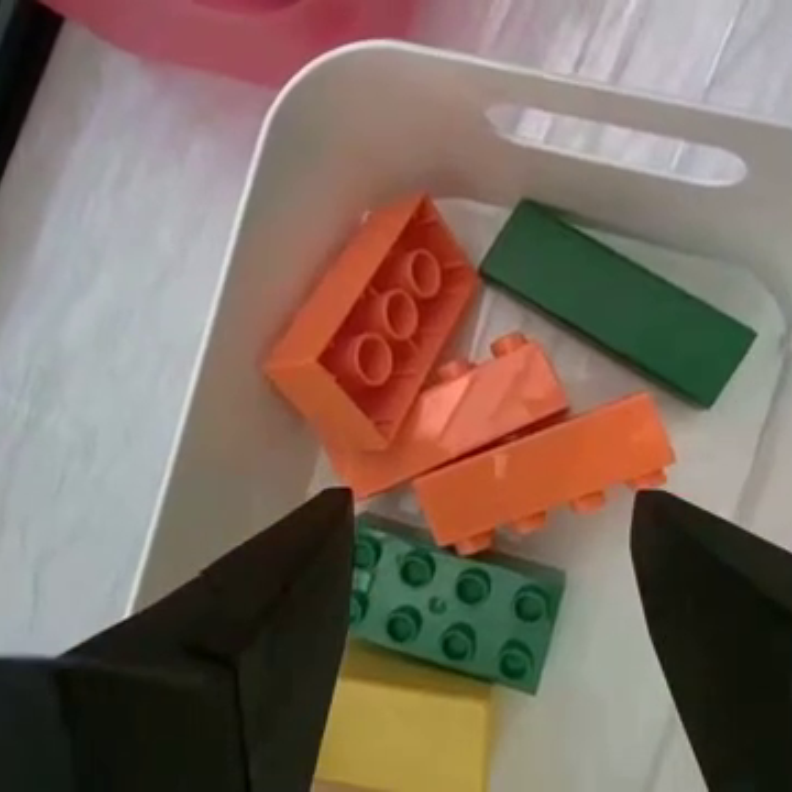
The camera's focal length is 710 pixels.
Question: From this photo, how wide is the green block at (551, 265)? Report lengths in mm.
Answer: approx. 25 millimetres

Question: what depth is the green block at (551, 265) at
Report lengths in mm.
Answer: approx. 200 millimetres

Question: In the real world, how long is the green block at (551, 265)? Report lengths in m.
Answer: approx. 0.074 metres

